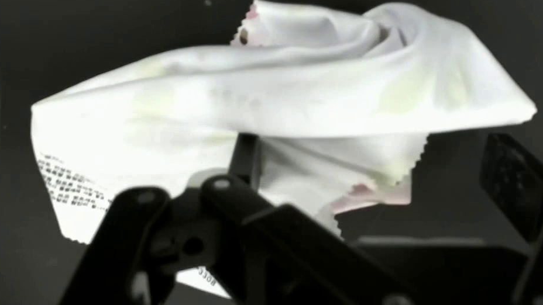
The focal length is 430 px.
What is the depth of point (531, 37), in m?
0.164
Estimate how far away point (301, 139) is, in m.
0.155
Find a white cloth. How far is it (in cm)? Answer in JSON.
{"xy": [336, 82], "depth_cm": 14.5}
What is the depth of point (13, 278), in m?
0.230
